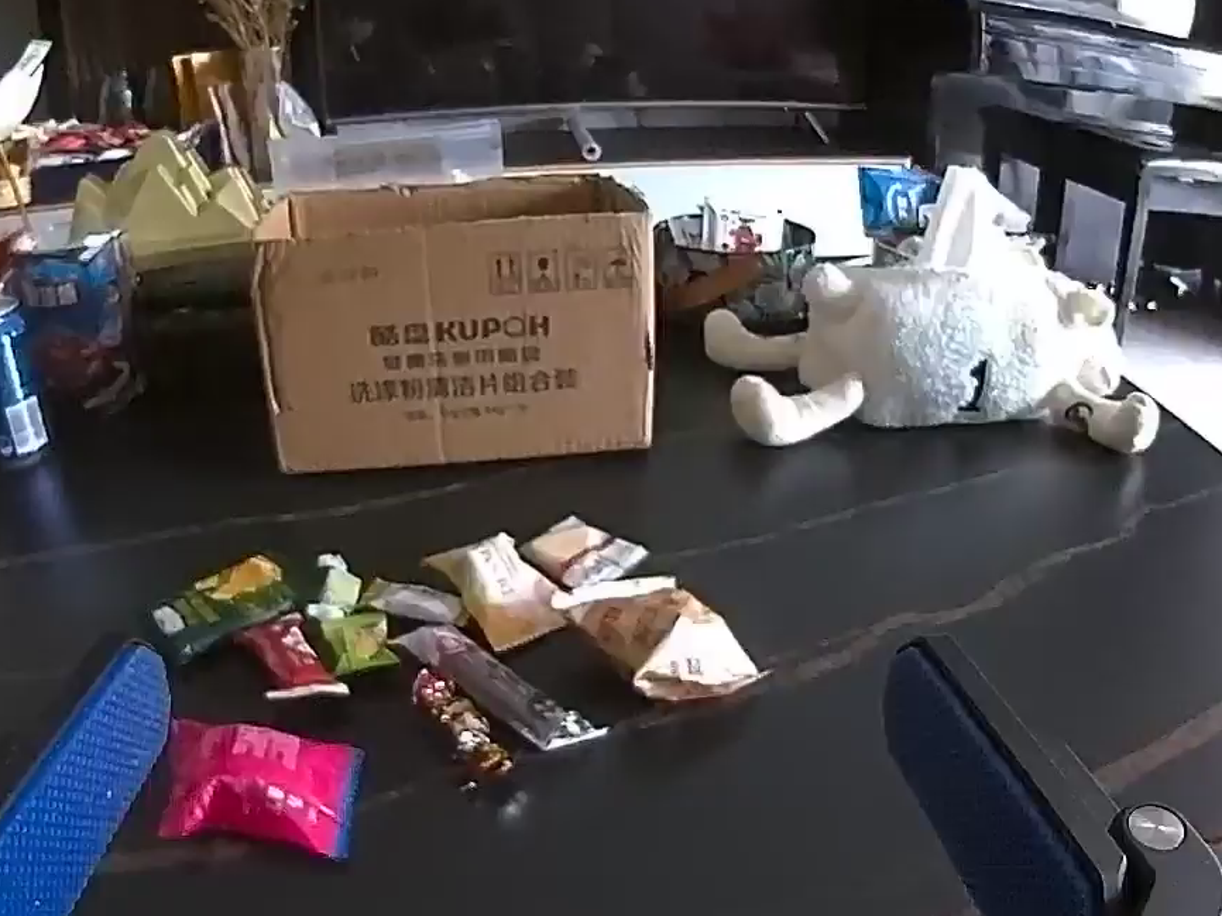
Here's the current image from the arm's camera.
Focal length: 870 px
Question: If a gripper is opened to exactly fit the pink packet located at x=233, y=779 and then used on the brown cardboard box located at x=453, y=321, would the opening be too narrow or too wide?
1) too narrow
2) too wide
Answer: 1) too narrow

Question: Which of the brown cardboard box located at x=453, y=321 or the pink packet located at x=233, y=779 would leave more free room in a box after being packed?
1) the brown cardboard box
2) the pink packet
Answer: 2) the pink packet

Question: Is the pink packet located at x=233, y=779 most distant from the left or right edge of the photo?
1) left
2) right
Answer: 2) right

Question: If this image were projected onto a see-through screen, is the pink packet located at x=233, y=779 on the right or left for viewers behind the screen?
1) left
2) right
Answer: 2) right

